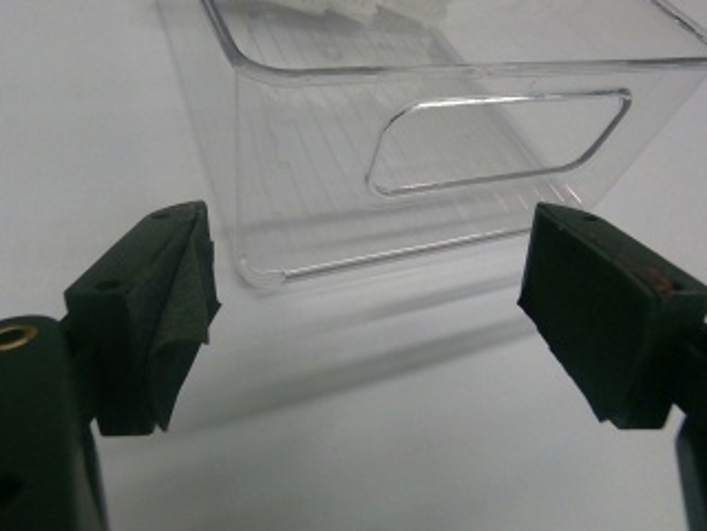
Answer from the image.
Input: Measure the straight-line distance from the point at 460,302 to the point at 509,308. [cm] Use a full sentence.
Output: distance from the point at 460,302 to the point at 509,308 is roughly 1.9cm
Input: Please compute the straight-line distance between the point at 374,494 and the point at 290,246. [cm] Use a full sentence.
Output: From the point at 374,494 to the point at 290,246 it is 8.2cm.
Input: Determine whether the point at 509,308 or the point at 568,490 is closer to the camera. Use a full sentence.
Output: Checking the point at 509,308 against the point at 568,490, the one with less depth is the point at 568,490.
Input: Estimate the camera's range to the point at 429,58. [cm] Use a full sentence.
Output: Seen from the camera, the point at 429,58 lies at a depth of 26.1cm.
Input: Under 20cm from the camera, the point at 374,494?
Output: Yes.
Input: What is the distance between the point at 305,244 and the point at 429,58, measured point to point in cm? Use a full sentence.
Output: The straight-line distance between the point at 305,244 and the point at 429,58 is 15.3cm.
